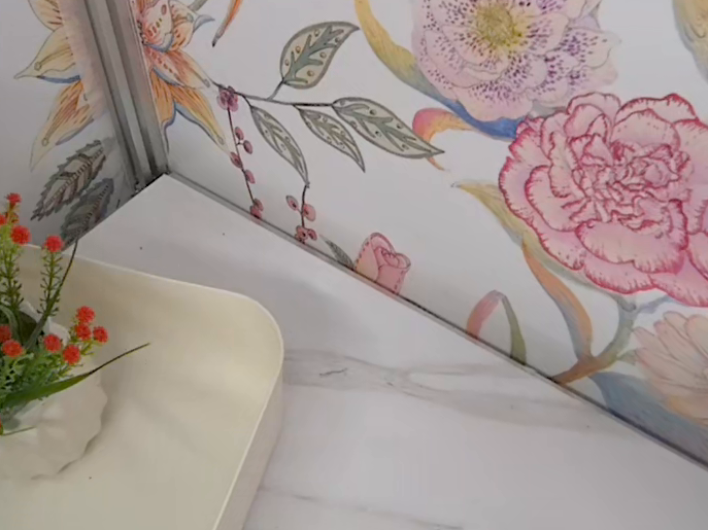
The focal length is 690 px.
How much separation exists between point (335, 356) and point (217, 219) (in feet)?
0.590

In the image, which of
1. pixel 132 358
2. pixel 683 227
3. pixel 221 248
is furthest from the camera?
pixel 221 248

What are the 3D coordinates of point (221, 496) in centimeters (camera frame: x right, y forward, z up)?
(-8.7, 43.9, -13.9)

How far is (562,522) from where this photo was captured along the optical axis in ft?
1.420

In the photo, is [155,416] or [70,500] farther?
[155,416]

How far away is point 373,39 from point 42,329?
0.842 feet

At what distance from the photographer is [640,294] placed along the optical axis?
429mm

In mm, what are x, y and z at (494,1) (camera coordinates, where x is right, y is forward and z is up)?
(74, 378, 132)

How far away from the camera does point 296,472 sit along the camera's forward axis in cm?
45.5

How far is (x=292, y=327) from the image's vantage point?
1.760 feet

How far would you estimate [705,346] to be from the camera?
422mm

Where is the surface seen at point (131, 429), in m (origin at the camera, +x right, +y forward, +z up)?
(-0.157, 0.472, -0.107)

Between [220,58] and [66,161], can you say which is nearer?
[220,58]

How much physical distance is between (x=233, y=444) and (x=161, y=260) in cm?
18.9

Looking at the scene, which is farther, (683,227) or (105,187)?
(105,187)

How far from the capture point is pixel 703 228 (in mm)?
381

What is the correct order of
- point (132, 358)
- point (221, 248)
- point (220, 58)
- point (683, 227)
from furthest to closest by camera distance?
1. point (221, 248)
2. point (220, 58)
3. point (132, 358)
4. point (683, 227)

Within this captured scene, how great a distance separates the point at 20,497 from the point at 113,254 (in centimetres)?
21.3

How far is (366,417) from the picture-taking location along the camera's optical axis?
0.484 meters

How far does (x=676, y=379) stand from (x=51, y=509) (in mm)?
406

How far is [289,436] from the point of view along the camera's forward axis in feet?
1.548

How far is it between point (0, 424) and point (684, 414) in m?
0.414

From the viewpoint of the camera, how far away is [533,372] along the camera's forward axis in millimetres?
526
